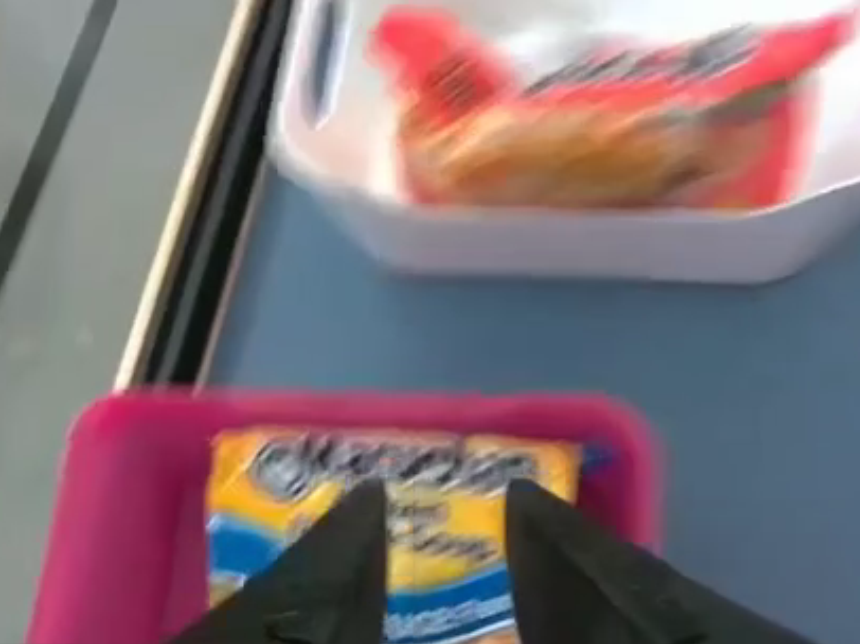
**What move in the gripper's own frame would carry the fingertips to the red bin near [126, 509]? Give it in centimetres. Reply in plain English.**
The hand-frame displacement from the fingertips to the red bin near [126, 509] is 10.3 cm left, 6.9 cm down and 11.8 cm forward.

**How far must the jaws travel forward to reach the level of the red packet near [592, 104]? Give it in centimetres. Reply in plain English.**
9.5 cm ahead.

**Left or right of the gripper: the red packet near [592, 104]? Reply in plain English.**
Right, no doubt.

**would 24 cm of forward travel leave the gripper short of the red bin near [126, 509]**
No

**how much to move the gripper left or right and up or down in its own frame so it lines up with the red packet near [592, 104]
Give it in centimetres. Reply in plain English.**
Move the gripper 4.3 cm right and 6.4 cm up.

